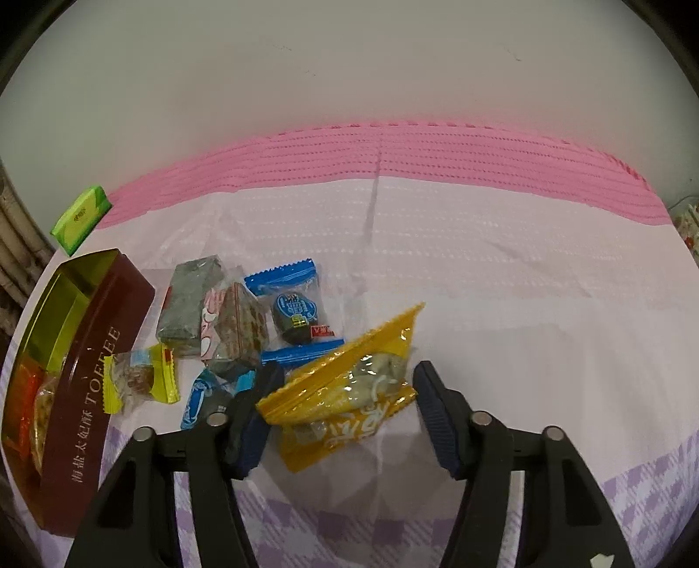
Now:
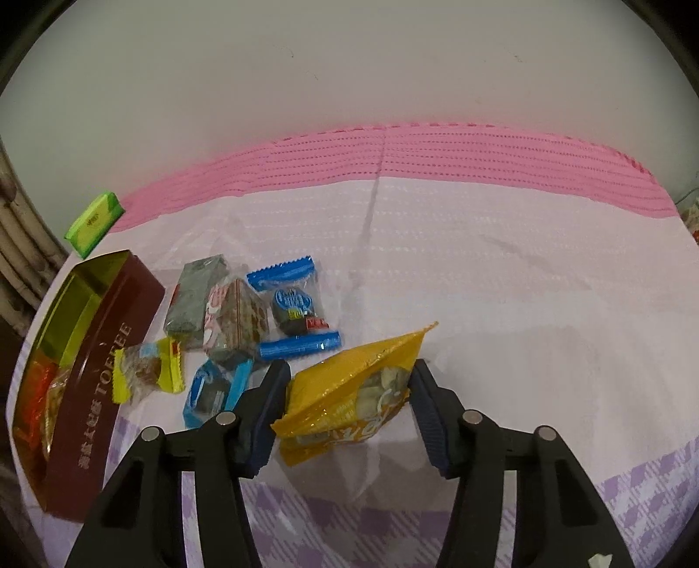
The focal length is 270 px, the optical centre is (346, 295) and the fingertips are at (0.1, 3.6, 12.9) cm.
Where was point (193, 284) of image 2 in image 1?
[187, 286]
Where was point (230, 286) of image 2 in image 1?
[227, 291]
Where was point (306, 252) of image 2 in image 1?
[305, 253]
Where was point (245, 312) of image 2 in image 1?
[245, 319]
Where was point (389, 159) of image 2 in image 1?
[387, 158]
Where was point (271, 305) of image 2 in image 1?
[272, 310]
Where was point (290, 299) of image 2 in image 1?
[293, 306]
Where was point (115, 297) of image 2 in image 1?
[104, 299]
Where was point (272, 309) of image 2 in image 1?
[274, 315]
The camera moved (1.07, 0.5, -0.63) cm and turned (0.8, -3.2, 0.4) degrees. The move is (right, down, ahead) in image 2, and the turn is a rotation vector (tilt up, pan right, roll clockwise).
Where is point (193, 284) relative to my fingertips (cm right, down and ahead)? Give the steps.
In image 1: (187, 286)
Lens distortion: too large to triangulate
Estimated depth ~ 15.8 cm
Right of the camera ~ -10.1 cm
Down from the camera ~ -0.7 cm
Offset = (right, down, depth) - fingertips = (-10.1, -0.7, 15.8) - (0.1, 3.6, 12.9) = (-10.2, -4.3, 2.9) cm
Between the fingers? no
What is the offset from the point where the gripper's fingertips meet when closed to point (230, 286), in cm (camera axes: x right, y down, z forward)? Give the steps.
In image 1: (227, 291)
Lens distortion: small
With the camera's turn undone = (227, 291) rotated by (-0.8, 3.2, -0.4) degrees = (245, 296)
Shift in x = 245 - 230 = 15 px
Pixels from centre = 245 - 346 = -101 px
Depth = (focal length * move right - pixels from centre * move ahead) / shift = (270 * 1.07 - (-101) * (-0.63)) / 15 = (288.9 - 63.63) / 15 = 225.27 / 15 = 15.0 cm
Right of the camera ~ -6.9 cm
Down from the camera ~ -0.5 cm
Offset = (right, down, depth) - fingertips = (-6.9, -0.5, 15.0) - (0.1, 3.6, 12.9) = (-7.0, -4.1, 2.1) cm
Between the fingers? no
